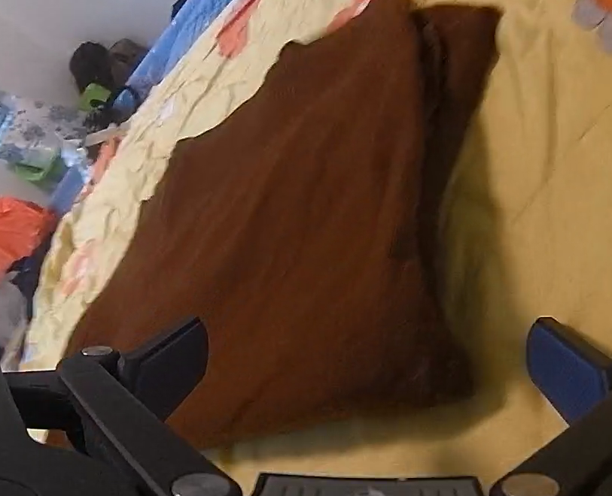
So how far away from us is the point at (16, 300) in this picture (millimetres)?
Around 1111 mm.

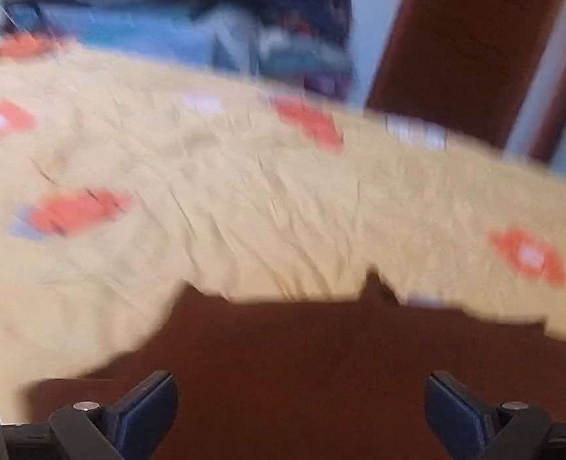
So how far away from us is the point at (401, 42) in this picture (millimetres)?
Around 2369 mm.

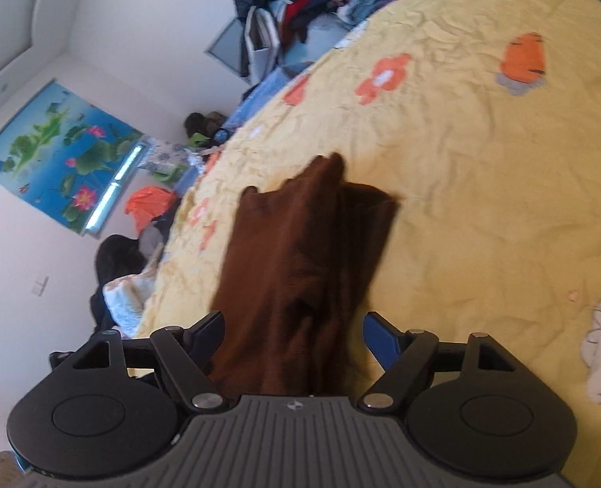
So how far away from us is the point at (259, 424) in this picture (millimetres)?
Around 48 mm.

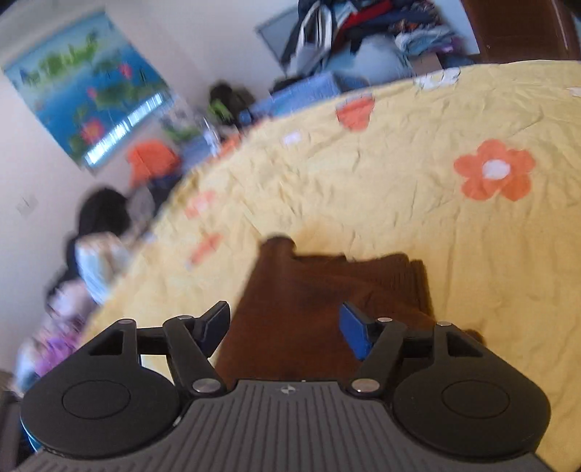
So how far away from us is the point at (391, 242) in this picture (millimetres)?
Around 250 mm.

